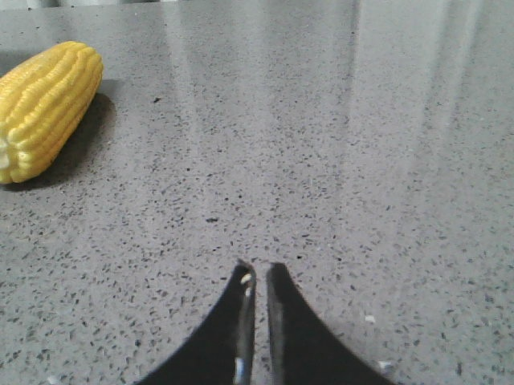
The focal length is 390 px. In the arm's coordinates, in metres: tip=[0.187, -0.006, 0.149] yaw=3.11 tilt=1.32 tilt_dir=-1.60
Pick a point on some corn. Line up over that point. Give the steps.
Corn: pixel (46, 94)
Spot straight below the gripper: (265, 356)
Offset right in the picture: about -0.121 m
Offset up in the picture: about 0.142 m
Picture right, in the arm's axes = (cos(yaw), sin(yaw)) = (cos(3.11), sin(3.11)) = (-1.000, 0.032)
Picture up, in the arm's axes = (-sin(yaw), cos(yaw)) = (-0.032, -1.000)
Move = offset right * picture right + offset up * picture up = -0.121 * (-1.000, 0.032) + 0.142 * (-0.032, -1.000) = (0.116, -0.146) m
Target = tip + move = (0.187, -0.006) + (0.116, -0.146) = (0.303, -0.152) m
Distance to move = sqrt(0.116^2 + (-0.146)^2) = 0.186 m
Lined up to begin with (within 0.02 m)? 0.186 >= 0.02, so no
